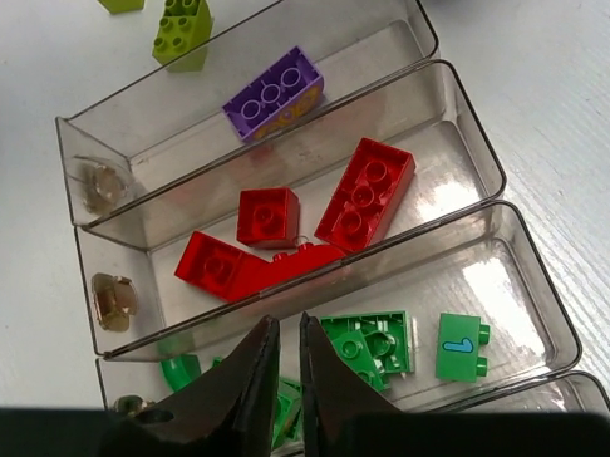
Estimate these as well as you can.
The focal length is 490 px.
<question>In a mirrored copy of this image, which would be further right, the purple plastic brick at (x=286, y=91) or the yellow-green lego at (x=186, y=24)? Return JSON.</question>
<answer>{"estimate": "the yellow-green lego"}</answer>
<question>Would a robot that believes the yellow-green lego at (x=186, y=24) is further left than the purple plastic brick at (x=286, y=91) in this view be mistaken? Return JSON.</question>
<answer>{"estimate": "no"}</answer>
